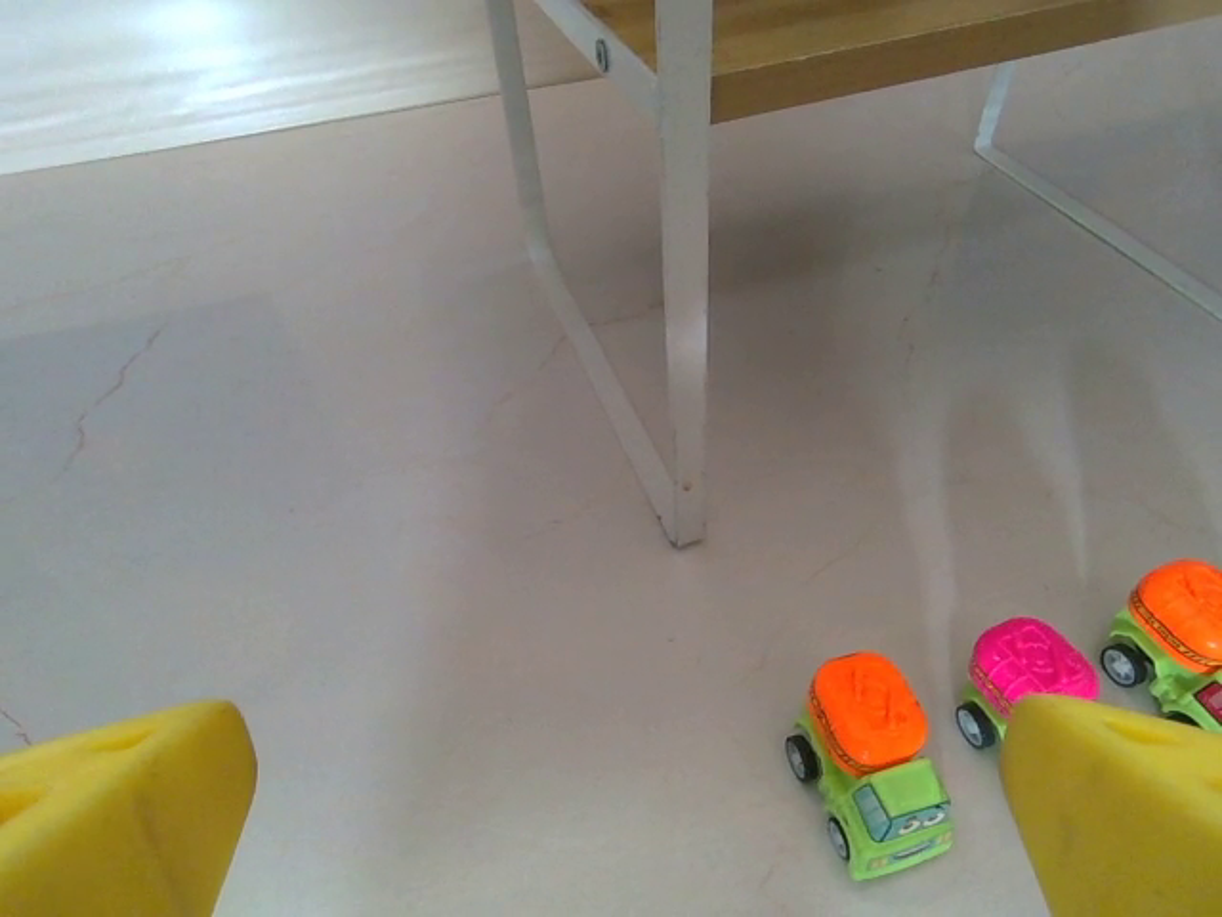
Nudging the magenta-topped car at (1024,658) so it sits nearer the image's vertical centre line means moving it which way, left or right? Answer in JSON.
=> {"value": "left"}
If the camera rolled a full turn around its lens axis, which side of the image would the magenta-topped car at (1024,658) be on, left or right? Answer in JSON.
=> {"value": "right"}
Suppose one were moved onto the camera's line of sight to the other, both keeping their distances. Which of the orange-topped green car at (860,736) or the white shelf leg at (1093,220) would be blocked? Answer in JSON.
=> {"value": "the white shelf leg"}
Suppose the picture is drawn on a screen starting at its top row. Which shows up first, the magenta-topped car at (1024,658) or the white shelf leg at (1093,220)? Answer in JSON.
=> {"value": "the white shelf leg"}
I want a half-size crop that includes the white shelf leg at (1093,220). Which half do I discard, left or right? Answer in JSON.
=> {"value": "left"}
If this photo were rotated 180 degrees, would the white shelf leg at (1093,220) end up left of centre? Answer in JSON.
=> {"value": "yes"}
